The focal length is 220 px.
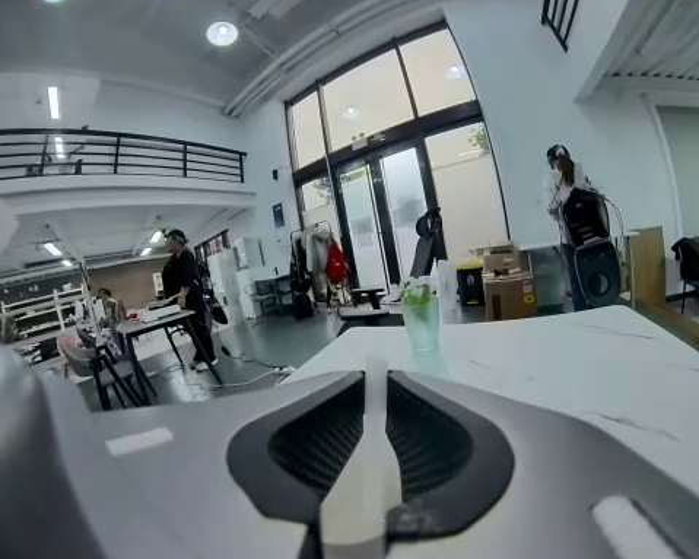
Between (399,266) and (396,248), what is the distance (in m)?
0.27

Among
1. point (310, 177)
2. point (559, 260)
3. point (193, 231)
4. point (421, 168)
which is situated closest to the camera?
point (559, 260)

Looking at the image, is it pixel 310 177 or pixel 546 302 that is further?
pixel 310 177

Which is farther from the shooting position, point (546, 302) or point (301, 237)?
point (301, 237)

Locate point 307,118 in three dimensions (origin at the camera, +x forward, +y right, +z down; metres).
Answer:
(3.640, -0.888, -3.064)

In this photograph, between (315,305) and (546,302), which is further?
(315,305)

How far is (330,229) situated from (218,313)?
2012 millimetres

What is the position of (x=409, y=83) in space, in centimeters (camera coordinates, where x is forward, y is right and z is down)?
(248.4, 81.6, -289.9)

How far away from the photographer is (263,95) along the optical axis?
361.9 centimetres

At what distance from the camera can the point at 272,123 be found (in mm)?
3713

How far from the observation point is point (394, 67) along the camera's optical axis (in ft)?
8.31

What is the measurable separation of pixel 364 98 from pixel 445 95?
1355 mm

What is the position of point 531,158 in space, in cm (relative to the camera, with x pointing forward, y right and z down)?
(176.0, 201.8, -134.8)

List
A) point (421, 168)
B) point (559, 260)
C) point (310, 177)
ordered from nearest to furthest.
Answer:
1. point (559, 260)
2. point (421, 168)
3. point (310, 177)

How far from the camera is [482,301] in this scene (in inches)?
95.89

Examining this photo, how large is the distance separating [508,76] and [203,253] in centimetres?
799.4

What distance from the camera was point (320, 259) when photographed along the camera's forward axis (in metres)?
3.44

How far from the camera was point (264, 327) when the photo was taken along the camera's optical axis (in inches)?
135.98

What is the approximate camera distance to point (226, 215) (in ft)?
16.04

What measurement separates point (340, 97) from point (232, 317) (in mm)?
4848

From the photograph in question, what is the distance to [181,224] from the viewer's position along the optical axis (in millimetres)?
4819

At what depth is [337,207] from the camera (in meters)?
3.64

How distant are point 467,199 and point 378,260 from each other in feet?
5.33
